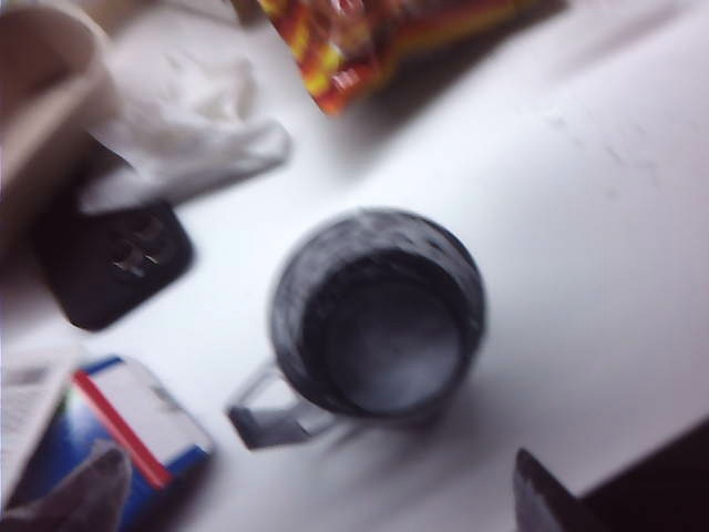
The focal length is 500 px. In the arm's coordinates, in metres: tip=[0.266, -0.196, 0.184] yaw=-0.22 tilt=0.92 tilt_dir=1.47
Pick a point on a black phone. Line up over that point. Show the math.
Black phone: at (104, 263)
Where the gripper would land: (393, 478)
Gap right in the picture ≈ -0.168 m
Gap up in the picture ≈ 0.113 m
Picture right, in the arm's axes = (cos(yaw), sin(yaw)) = (cos(-0.22), sin(-0.22)) = (0.976, -0.218)
Picture up, in the arm's axes = (-sin(yaw), cos(yaw)) = (0.218, 0.976)
Move = gap right × picture right + gap up × picture up = -0.168 × (0.976, -0.218) + 0.113 × (0.218, 0.976) = (-0.139, 0.147) m
Target = tip + move = (0.266, -0.196) + (-0.139, 0.147) = (0.127, -0.049) m
Length of the move = √((-0.139)² + 0.147²) = 0.202 m
Lined up to begin with (within 0.02 m)? 0.202 ≥ 0.02, so no
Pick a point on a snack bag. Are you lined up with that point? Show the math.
Snack bag: at (348, 44)
Where the gripper would land: (393, 478)
Gap right in the picture ≈ -0.017 m
Gap up in the picture ≈ 0.210 m
Picture right, in the arm's axes = (cos(yaw), sin(yaw)) = (cos(-0.22), sin(-0.22)) = (0.976, -0.218)
Picture up, in the arm's axes = (-sin(yaw), cos(yaw)) = (0.218, 0.976)
Move = gap right × picture right + gap up × picture up = -0.017 × (0.976, -0.218) + 0.210 × (0.218, 0.976) = (0.029, 0.209) m
Target = tip + move = (0.266, -0.196) + (0.029, 0.209) = (0.295, 0.013) m
Length of the move = √(0.029² + 0.209²) = 0.211 m
Lined up (within 0.02 m)? 0.211 ≥ 0.02, so no
